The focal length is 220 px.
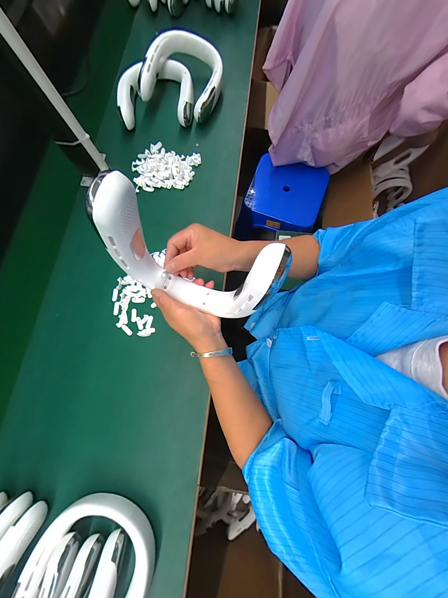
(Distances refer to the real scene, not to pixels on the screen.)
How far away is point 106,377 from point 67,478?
18.2cm

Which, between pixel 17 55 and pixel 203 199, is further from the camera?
pixel 203 199

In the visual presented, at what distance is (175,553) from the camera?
15.03 inches

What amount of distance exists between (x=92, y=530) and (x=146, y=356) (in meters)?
0.293

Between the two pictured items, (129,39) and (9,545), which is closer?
(9,545)

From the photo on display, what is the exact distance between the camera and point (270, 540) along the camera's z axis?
250 millimetres

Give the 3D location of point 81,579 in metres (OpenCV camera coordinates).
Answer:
(-0.215, 0.423, 0.338)

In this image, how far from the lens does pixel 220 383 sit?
0.332 meters

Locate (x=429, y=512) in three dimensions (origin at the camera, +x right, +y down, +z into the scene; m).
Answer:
(0.110, 0.114, 0.120)

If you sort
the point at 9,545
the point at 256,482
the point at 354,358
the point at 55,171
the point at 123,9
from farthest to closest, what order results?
the point at 123,9
the point at 55,171
the point at 9,545
the point at 256,482
the point at 354,358

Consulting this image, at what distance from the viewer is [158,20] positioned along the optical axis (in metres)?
0.698

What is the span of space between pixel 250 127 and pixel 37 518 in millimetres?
1612

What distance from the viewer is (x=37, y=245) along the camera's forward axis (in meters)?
0.574

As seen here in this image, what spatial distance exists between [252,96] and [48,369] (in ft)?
4.703

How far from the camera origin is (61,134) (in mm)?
465

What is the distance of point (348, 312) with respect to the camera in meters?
0.269

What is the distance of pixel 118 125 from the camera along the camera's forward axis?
599 mm

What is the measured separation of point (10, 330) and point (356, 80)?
3.707 feet

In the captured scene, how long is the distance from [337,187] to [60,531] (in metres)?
1.396

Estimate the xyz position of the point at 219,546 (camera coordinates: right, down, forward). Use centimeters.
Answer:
(-1.8, 91.2, 82.6)

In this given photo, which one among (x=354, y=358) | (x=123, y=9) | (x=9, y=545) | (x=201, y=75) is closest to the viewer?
(x=354, y=358)

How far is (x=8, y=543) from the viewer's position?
13.54 inches

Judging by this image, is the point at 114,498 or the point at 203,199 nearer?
the point at 114,498
